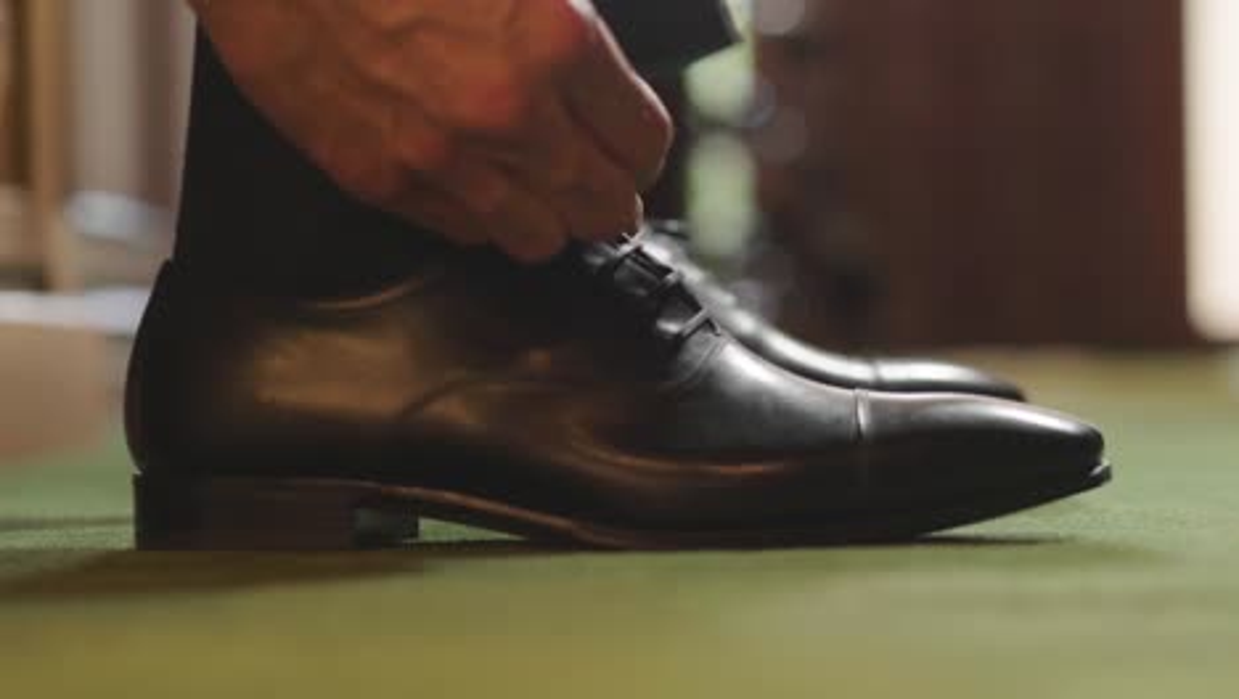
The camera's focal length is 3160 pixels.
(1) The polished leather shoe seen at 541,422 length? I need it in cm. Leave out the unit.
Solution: 30.4
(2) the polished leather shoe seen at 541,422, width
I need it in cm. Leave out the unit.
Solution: 8.7
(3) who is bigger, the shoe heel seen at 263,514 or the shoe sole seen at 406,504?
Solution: shoe sole
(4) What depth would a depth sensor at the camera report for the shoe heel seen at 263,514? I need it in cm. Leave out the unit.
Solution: 99.0
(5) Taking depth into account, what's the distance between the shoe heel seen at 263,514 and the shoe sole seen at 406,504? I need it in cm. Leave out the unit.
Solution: 4.6
